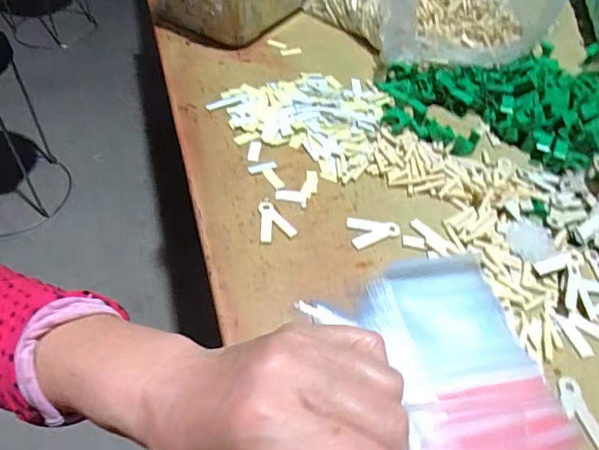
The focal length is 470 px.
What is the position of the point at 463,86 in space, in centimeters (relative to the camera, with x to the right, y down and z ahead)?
(18.4, -15.6, 53.7)

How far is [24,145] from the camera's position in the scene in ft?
4.519

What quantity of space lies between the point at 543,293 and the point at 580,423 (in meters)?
0.100

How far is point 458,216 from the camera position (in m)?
0.424

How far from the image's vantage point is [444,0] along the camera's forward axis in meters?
0.664

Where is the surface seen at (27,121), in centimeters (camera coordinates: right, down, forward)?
(-80.9, -30.8, 135.2)

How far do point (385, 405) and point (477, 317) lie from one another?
19.7cm

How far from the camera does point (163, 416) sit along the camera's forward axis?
0.666 ft

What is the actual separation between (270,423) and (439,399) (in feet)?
0.588

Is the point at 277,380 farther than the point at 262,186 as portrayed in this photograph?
No

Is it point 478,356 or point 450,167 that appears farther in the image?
point 450,167

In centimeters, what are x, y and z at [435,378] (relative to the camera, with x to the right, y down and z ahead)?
(9.0, 10.2, 31.8)

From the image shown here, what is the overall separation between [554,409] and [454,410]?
64mm

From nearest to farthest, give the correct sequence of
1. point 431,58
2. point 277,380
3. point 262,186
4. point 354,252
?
1. point 277,380
2. point 354,252
3. point 262,186
4. point 431,58

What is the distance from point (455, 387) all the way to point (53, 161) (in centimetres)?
142.5

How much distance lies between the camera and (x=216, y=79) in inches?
22.00

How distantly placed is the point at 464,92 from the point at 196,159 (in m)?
0.307

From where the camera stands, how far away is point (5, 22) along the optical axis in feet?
5.684

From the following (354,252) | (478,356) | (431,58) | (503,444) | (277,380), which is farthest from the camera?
(431,58)

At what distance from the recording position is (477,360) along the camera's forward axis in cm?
32.7

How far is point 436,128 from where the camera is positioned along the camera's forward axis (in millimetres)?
493

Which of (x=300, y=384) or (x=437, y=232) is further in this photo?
(x=437, y=232)

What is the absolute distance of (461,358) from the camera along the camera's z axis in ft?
1.076
